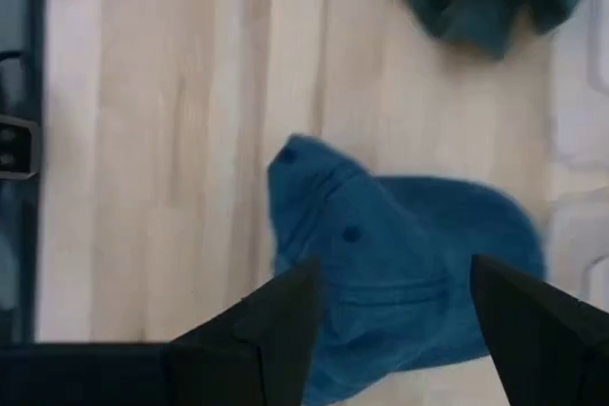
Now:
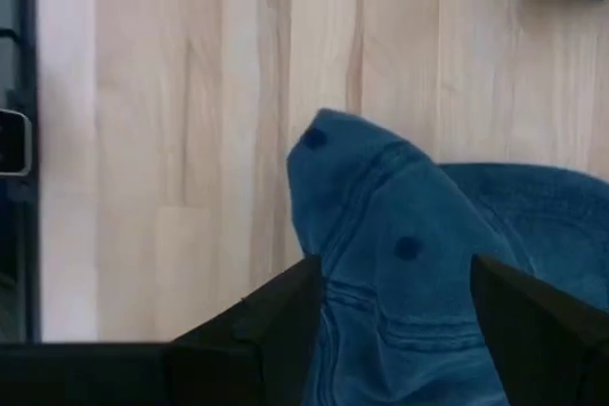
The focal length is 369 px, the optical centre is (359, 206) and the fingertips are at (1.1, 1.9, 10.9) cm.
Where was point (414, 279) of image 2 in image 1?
[355, 255]
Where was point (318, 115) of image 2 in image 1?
[290, 138]
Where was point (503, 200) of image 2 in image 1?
[425, 204]
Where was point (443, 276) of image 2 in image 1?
[377, 254]
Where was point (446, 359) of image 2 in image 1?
[378, 312]
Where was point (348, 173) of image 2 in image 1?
[311, 182]
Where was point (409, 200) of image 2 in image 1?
[355, 201]
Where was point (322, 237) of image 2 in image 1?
[291, 229]
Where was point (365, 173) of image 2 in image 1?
[323, 182]
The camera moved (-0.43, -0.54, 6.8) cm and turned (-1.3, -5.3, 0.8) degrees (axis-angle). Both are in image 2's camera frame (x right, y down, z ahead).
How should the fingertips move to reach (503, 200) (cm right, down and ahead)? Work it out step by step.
Same point in image 1: (425, 204)
Lens distortion: small
Without the rotation = (425, 204) rotated by (1.3, 5.3, -0.8) degrees = (461, 194)
Parallax in x = 461 − 503 = -42 px
Pixels from centre = 461 − 359 = 102 px
Depth = (focal length × move right − pixels from centre × move ahead) / parallax = (369 × (-0.43) − 102 × 6.8) / (-42) = (-158.67 − 693.6) / (-42) = -852.27 / (-42) = 20.3 cm
Right of the camera = (x − centre x) × depth / focal length = (503 − 359) × 20.3 / 369 = 7.9 cm
Down from the camera = (y − centre y) × depth / focal length = (200 − 206) × 20.3 / 369 = -0.3 cm
Offset = (right, down, depth) − fingertips = (7.9, -0.3, 20.3) − (1.1, 1.9, 10.9) = (6.8, -2.2, 9.4) cm
Between the fingers? no
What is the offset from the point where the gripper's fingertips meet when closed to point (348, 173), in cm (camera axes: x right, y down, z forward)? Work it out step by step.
Same point in image 1: (311, 182)
Lens distortion: small
Without the rotation = (311, 182) rotated by (1.3, 5.3, -0.8) degrees = (345, 174)
Parallax in x = 345 − 348 = -3 px, too small to triangulate
Depth ≈ 16.6 cm
Right of the camera = (x − centre x) × depth / focal length = (348 − 359) × 16.6 / 369 = -0.5 cm
Down from the camera = (y − centre y) × depth / focal length = (173 − 206) × 16.6 / 369 = -1.5 cm
Offset = (right, down, depth) − fingertips = (-0.5, -1.5, 16.6) − (1.1, 1.9, 10.9) = (-1.6, -3.4, 5.7) cm
Between the fingers? no
